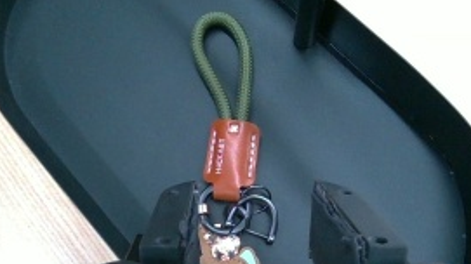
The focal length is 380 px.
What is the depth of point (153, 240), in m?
0.075
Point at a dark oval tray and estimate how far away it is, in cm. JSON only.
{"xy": [79, 46], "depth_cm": 21.6}
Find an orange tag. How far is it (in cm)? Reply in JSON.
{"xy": [230, 167], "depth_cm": 19.0}
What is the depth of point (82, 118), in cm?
20.9
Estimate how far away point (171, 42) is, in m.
0.212
